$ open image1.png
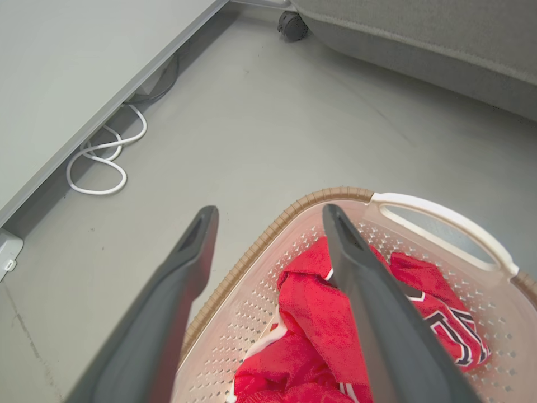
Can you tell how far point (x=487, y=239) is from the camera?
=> 186 mm
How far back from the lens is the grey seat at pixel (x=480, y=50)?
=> 289 mm
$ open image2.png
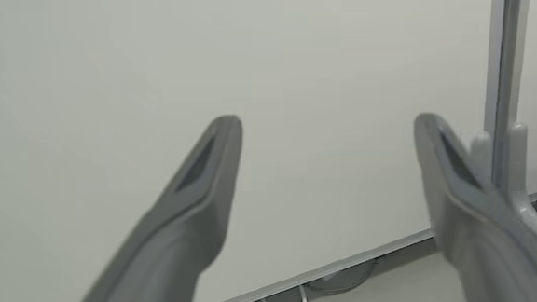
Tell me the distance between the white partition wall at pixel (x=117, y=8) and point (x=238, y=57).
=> 149 mm
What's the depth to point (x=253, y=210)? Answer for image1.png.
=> 435 mm
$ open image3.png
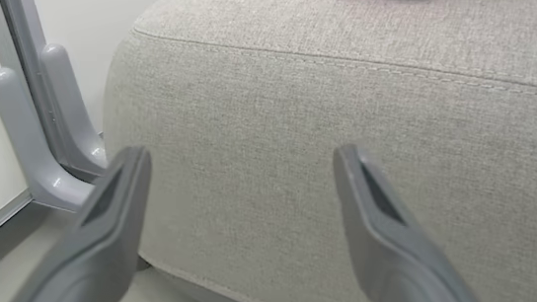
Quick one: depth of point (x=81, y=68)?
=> 676 mm
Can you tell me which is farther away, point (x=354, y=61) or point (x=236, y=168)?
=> point (x=236, y=168)
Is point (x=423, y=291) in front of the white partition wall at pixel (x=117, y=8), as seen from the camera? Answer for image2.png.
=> no
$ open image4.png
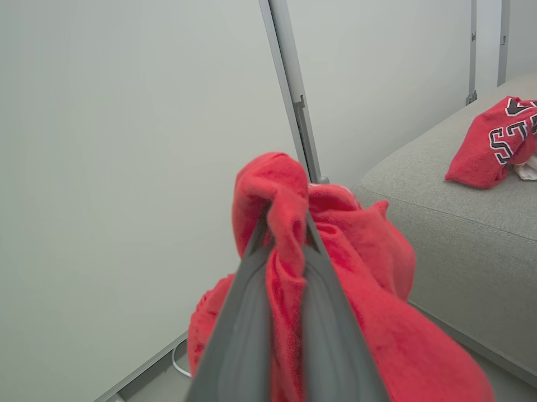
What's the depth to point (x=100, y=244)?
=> 562 mm
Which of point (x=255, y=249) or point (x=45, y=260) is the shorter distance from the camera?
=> point (x=255, y=249)
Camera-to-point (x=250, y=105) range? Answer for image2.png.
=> 614 mm
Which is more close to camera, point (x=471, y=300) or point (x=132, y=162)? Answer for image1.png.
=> point (x=471, y=300)
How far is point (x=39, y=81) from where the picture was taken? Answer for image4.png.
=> 446 mm
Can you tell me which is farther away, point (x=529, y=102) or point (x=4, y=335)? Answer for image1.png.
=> point (x=4, y=335)
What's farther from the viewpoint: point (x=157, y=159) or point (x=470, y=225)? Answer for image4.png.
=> point (x=157, y=159)
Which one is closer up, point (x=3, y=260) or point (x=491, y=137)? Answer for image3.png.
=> point (x=491, y=137)
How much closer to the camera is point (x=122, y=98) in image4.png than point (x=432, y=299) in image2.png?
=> 256 mm
